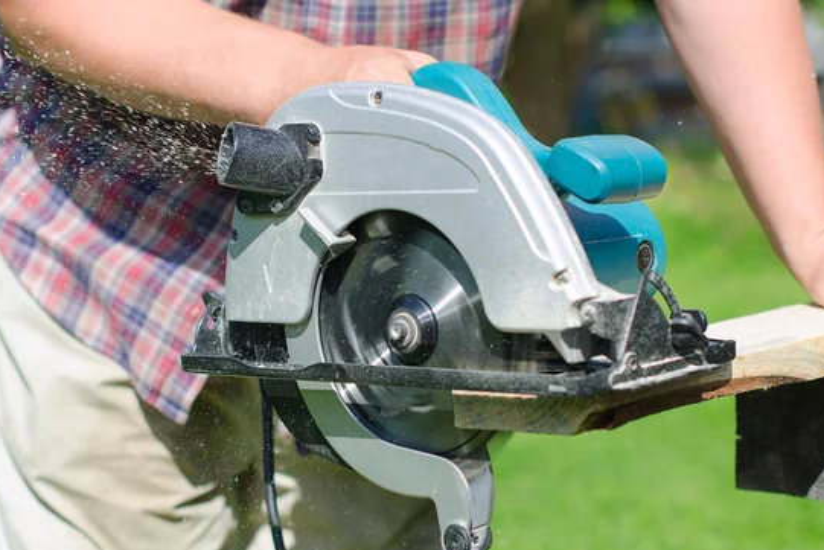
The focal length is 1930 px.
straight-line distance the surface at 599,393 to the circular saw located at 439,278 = 13 cm.
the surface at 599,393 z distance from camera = 102 cm.
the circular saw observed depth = 109 cm.
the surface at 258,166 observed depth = 110 cm.
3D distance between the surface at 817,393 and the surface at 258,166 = 48 cm.
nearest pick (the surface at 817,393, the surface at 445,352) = The surface at 445,352.
